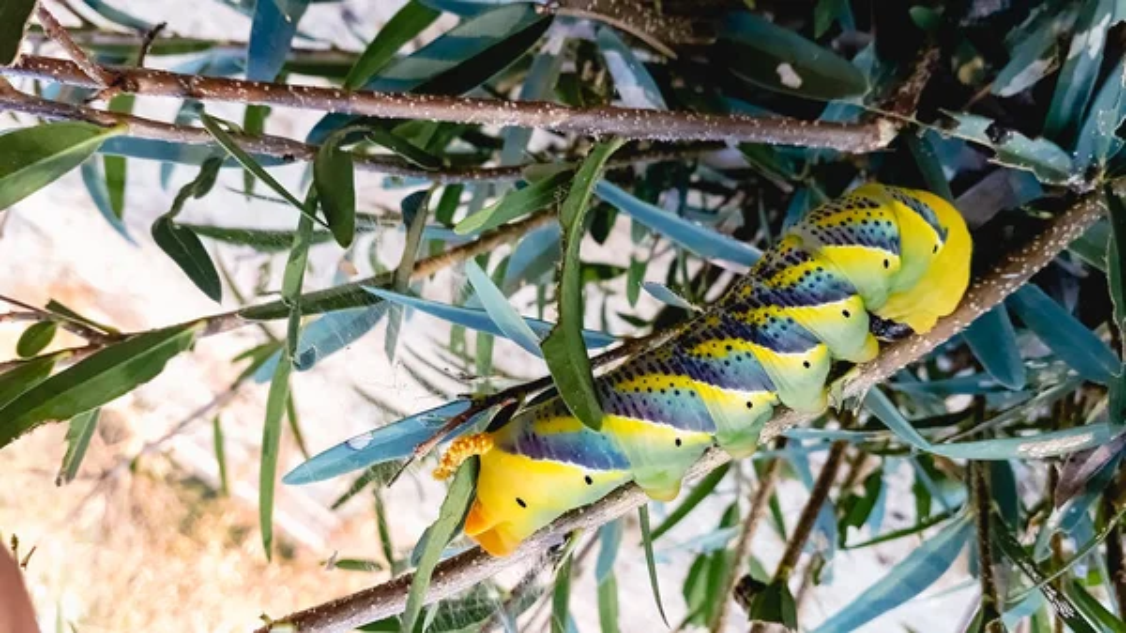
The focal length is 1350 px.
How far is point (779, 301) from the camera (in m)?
0.252
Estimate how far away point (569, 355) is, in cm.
20.4
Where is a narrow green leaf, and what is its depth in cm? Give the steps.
Position in the image: (571, 297)
Edge pixels: (571, 410), (601, 143)
Size in pixels = sqrt((601 - 571)^2 + (410 - 143)^2) = 269 px
True size: about 4.0 cm
Distance = focal length * true size / size in pixels = 1350 * 4.0 / 269 = 20.1 cm
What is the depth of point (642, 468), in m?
0.232
